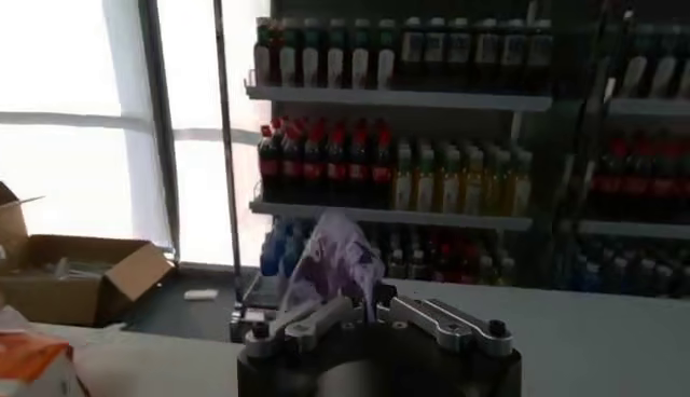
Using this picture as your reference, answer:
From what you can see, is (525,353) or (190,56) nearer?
(525,353)

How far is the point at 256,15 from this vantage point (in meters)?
1.418

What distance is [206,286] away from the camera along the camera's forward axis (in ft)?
6.295

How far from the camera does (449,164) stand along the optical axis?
108.9 cm

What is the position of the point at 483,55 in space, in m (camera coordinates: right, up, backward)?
(0.398, 0.427, -1.017)

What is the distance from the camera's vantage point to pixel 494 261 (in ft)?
3.928

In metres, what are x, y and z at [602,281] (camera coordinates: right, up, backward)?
(0.824, -0.245, -1.129)

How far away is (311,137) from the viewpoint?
3.720ft

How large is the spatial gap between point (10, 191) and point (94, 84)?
0.718 metres

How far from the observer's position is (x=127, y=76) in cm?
173.4

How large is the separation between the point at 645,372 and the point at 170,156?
1915 millimetres

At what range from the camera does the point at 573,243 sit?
1002mm

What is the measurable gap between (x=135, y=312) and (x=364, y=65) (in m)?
1.585

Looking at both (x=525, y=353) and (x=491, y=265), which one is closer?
(x=525, y=353)

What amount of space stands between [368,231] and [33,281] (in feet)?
5.083

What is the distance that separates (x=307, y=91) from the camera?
105.0 centimetres

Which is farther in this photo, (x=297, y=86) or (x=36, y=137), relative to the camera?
(x=36, y=137)
